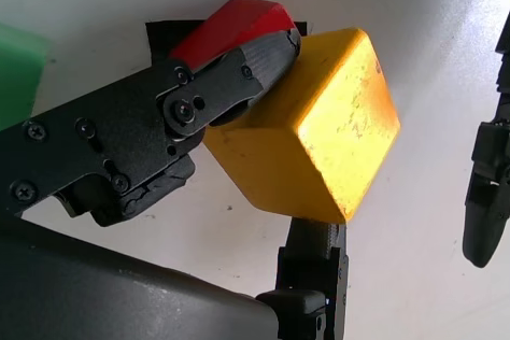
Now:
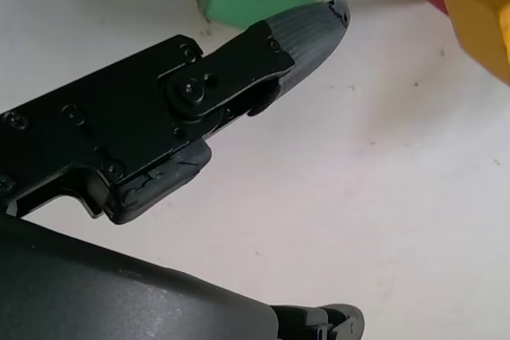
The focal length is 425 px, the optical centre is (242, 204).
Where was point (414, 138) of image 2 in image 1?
[246, 266]
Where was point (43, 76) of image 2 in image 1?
out of view
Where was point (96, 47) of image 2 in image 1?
out of view
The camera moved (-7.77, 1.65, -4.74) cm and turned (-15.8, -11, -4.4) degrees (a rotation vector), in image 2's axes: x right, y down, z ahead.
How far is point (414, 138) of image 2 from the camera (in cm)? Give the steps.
In image 1: (246, 266)
Lens distortion: small
Corrected for the turn = (246, 266) rotated by (15.8, 11, 4.4) degrees = (329, 151)
Disparity in x = 329 - 414 = -85 px
Pixels from centre = 329 - 242 = 87 px
Depth = (focal length * move right - pixels from centre * move ahead) / disparity = (425 * (-7.77) - 87 * (-4.74)) / (-85) = (-3302.25 - (-412.38)) / (-85) = -2889.87 / (-85) = 34.0 cm
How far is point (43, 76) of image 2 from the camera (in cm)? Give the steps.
In image 1: out of view, so can't triangulate
Depth ~ 25.4 cm
